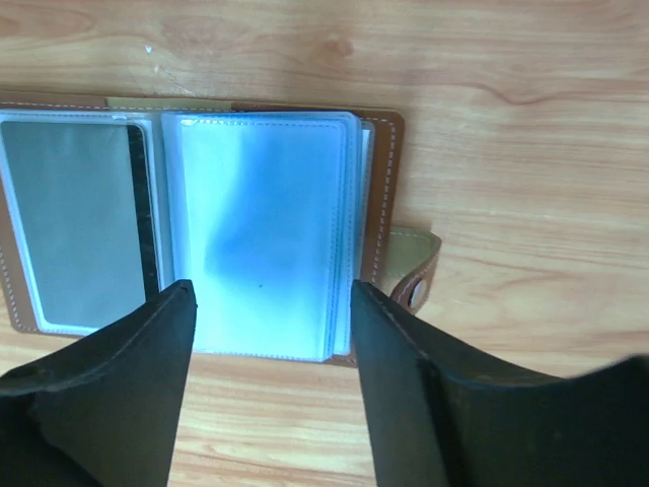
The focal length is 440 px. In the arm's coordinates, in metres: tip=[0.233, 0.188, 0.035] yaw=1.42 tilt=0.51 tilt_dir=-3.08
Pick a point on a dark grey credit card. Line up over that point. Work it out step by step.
Dark grey credit card: at (71, 218)
Where the gripper would land: (262, 276)
Gap right in the image: about -0.071 m
Gap up in the image: about 0.022 m
Image right, in the arm's axes = (cos(yaw), sin(yaw)) = (cos(1.42), sin(1.42)) = (0.150, 0.989)
Image up, in the arm's axes = (-sin(yaw), cos(yaw)) = (-0.989, 0.150)
Move = gap right * image right + gap up * image up = -0.071 * (0.150, 0.989) + 0.022 * (-0.989, 0.150) = (-0.032, -0.067) m
Goal = tip + move = (0.233, 0.188) + (-0.032, -0.067) = (0.201, 0.121) m
Length of the move = sqrt((-0.032)^2 + (-0.067)^2) = 0.074 m
Lined up to begin with (within 0.02 m)? 0.074 >= 0.02, so no
